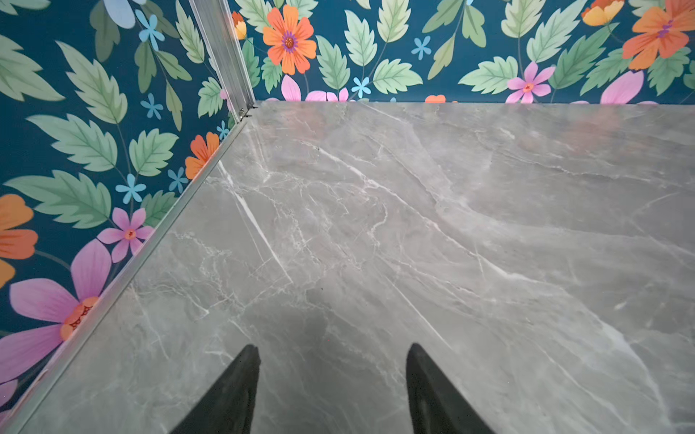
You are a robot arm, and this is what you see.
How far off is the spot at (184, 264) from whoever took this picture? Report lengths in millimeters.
Roughly 223 mm.
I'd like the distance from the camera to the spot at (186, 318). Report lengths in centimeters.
Roughly 19.0 cm.
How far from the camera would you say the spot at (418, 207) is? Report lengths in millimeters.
Roughly 243 mm.
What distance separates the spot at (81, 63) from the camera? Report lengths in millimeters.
Roughly 232 mm.
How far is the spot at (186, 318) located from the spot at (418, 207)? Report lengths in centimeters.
Roughly 22.4 cm.
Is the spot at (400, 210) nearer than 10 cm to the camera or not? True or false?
False.
